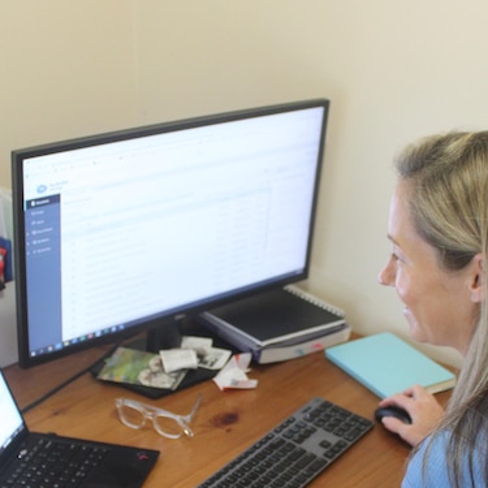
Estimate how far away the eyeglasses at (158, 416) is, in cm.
148.1
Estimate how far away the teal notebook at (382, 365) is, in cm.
166.0
